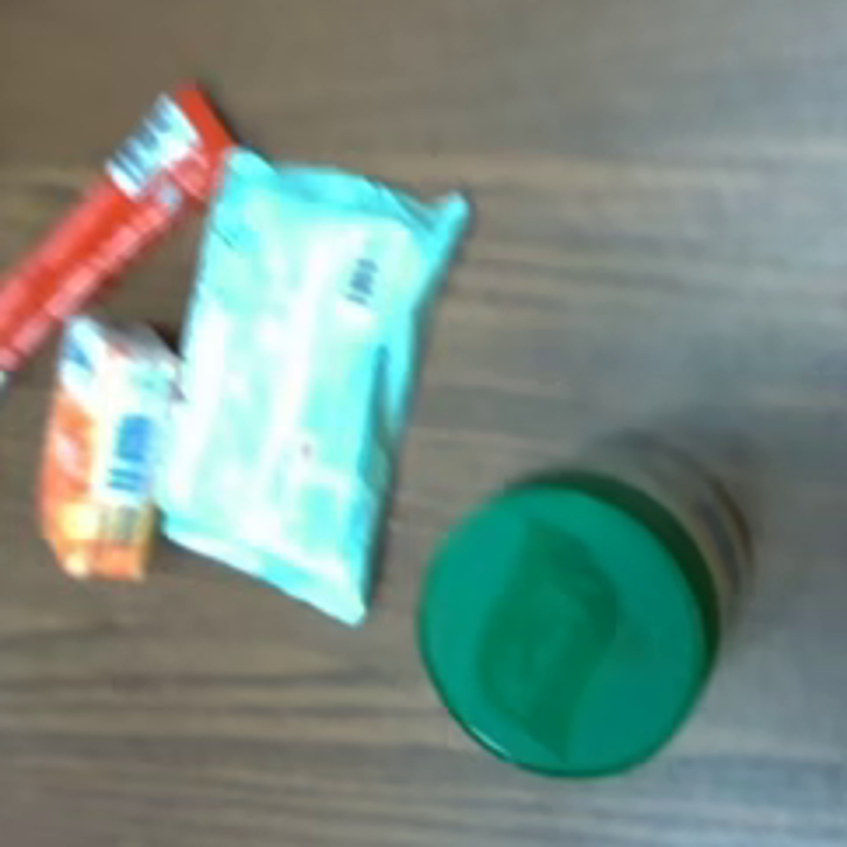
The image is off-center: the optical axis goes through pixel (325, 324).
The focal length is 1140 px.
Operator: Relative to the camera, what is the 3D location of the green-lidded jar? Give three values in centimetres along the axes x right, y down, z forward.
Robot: [5.7, 5.4, 24.7]
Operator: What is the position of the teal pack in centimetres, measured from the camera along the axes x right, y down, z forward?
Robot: [-0.1, -2.4, 34.6]
